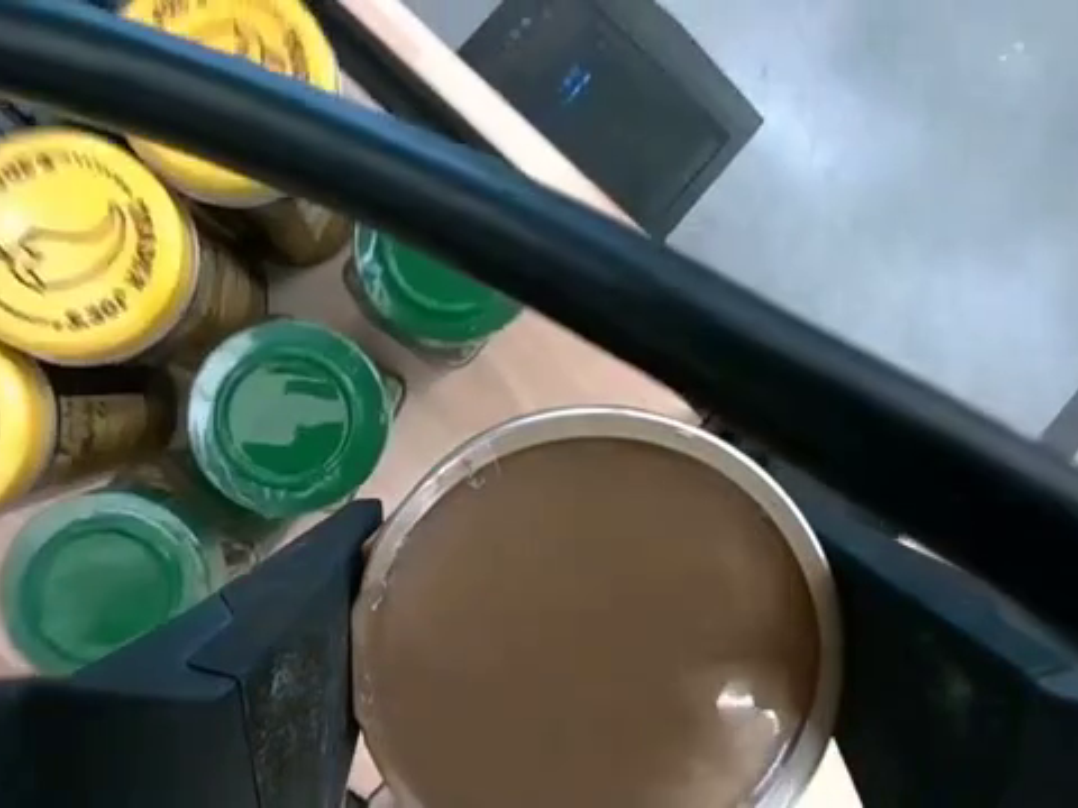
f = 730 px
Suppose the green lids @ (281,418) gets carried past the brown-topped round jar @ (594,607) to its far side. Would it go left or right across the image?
right

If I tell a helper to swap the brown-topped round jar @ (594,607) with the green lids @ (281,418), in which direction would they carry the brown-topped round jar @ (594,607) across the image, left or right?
left

